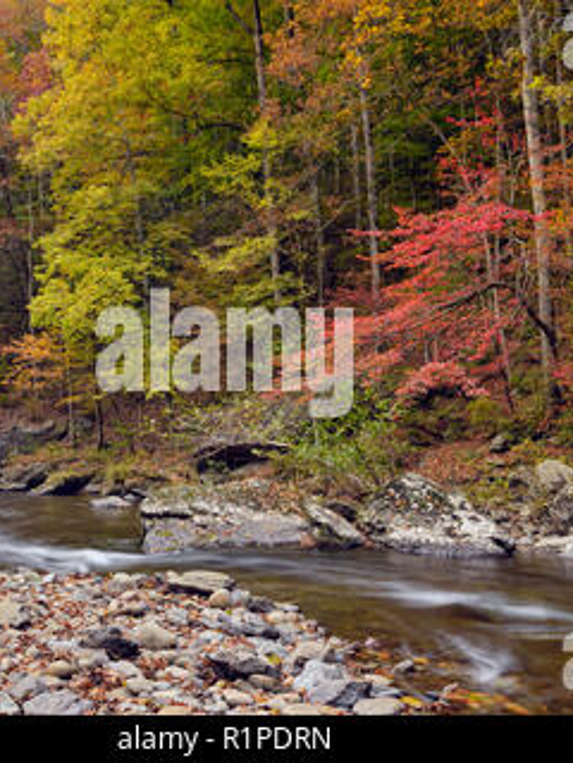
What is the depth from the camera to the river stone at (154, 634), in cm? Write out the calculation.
Edge pixels: (131, 635), (175, 635)
Actual size across the line of sight ≈ 34.3 cm
Apparent size = 175 - 131 = 44 px
Focal length ≈ 570 px
Distance from the camera = focal length * actual size / apparent size = 570 * 34.3 / 44 = 444.3 cm
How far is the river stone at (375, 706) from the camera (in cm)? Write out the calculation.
Edge pixels: (352, 706), (404, 705)
Actual size across the line of sight ≈ 31.6 cm
Apparent size = sqrt((404 - 352)^2 + (706 - 705)^2) = 52 px
Distance from the camera = focal length * actual size / apparent size = 570 * 31.6 / 52 = 346.4 cm
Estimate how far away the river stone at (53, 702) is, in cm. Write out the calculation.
Edge pixels: (22, 704), (91, 704)
Actual size across the line of sight ≈ 39.6 cm
Apparent size = 91 - 22 = 69 px
Distance from the camera = focal length * actual size / apparent size = 570 * 39.6 / 69 = 327.1 cm
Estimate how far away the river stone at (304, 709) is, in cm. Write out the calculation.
Edge pixels: (278, 710), (337, 710)
Actual size across the line of sight ≈ 35.0 cm
Apparent size = 337 - 278 = 59 px
Distance from the camera = focal length * actual size / apparent size = 570 * 35.0 / 59 = 338.1 cm
